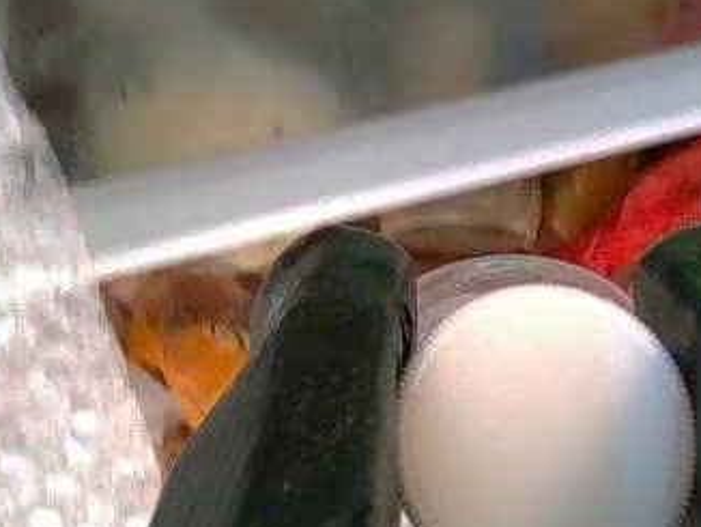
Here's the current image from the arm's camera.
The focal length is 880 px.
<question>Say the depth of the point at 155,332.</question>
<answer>392 millimeters</answer>
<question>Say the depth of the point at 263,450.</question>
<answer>63 millimeters</answer>
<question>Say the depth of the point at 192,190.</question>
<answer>264 millimeters</answer>
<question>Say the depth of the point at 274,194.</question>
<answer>260 millimeters</answer>
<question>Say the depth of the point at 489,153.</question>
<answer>262 millimeters</answer>
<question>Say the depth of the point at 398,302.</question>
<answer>84 millimeters</answer>
